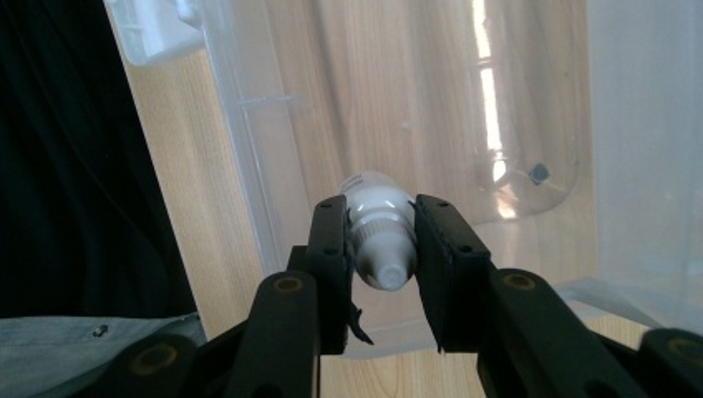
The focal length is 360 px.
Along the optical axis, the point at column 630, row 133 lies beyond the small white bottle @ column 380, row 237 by 13.2 centimeters.
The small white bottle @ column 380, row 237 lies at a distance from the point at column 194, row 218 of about 17.1 centimeters.
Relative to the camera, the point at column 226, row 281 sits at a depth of 23.7 centimeters.
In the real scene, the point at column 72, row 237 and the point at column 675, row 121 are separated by 39.0 centimeters, point to point.
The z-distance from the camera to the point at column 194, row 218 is 22.7 centimeters.
